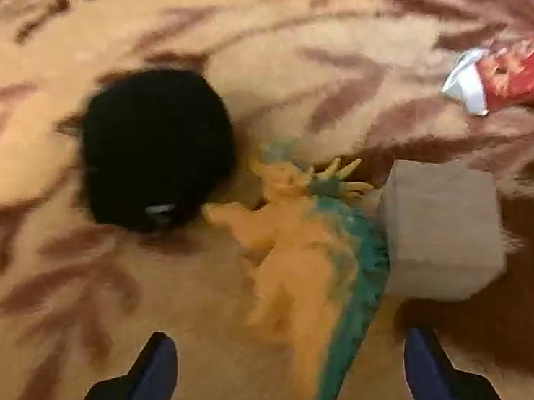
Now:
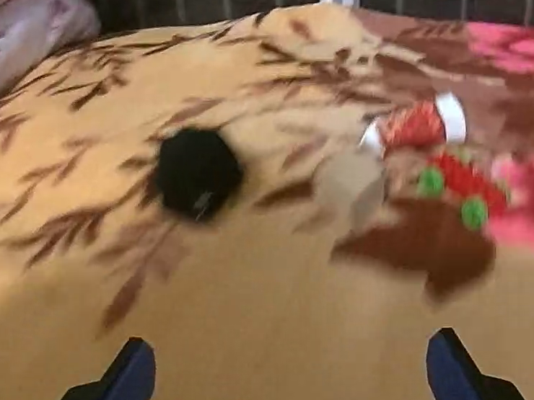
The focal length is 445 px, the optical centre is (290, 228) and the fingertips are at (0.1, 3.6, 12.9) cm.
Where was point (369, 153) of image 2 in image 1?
[459, 108]
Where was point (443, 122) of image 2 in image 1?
out of view
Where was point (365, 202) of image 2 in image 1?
[466, 221]
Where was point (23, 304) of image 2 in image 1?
out of view
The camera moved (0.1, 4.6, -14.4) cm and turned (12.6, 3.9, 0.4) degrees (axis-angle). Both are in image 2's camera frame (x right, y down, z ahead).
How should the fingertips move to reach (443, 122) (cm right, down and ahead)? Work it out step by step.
Same point in image 1: out of view, so can't triangulate
Depth by eye ≈ 32.4 cm
Right of the camera ≈ 11.8 cm
Down from the camera ≈ -8.2 cm
From the fingertips = (right, down, depth) - fingertips = (11.8, -8.2, 32.4) - (0.1, 3.6, 12.9) = (11.7, -11.8, 19.5) cm
Between the fingers? no
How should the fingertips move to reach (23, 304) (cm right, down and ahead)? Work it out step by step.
Same point in image 1: out of view, so can't triangulate
Depth by eye ≈ 24.0 cm
Right of the camera ≈ -16.8 cm
Down from the camera ≈ 4.8 cm
From the fingertips = (right, down, depth) - fingertips = (-16.8, 4.8, 24.0) - (0.1, 3.6, 12.9) = (-16.9, 1.2, 11.1) cm
Between the fingers? no
